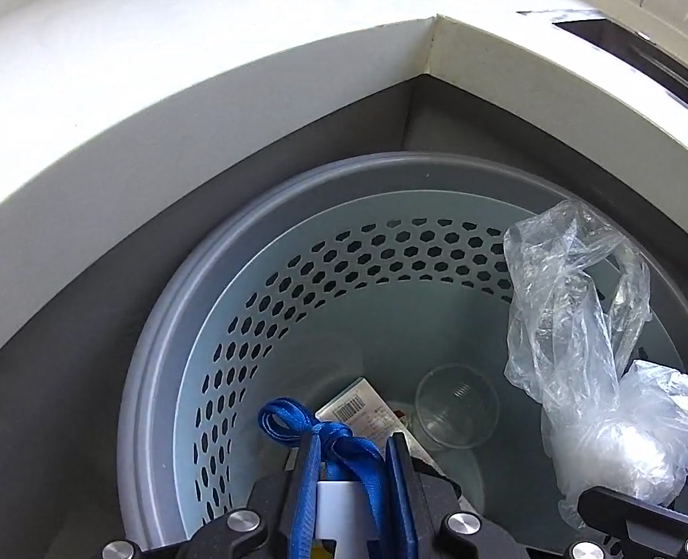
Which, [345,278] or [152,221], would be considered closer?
[152,221]

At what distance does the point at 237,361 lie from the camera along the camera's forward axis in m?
0.187

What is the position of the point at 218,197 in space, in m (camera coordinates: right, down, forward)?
(-0.047, -0.032, 0.149)

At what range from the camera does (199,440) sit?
0.147 meters

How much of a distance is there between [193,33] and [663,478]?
23.0cm

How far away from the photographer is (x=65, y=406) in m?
0.123

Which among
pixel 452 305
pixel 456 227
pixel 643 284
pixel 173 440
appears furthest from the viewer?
pixel 452 305

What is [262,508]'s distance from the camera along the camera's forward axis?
0.264ft

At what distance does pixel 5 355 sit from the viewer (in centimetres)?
8.9

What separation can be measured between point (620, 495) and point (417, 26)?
208mm

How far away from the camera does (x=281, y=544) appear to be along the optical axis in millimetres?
68

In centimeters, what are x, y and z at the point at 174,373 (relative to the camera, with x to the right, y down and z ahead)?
(-5.8, 3.0, 12.8)

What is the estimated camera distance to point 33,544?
0.122 meters

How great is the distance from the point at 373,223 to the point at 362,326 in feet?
0.294

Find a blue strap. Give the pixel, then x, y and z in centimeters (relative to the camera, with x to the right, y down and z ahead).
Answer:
[353,462], at (0.3, 5.5, 11.5)

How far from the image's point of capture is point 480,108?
0.201 meters

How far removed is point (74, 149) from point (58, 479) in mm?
138

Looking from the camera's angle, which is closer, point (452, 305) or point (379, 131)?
point (379, 131)
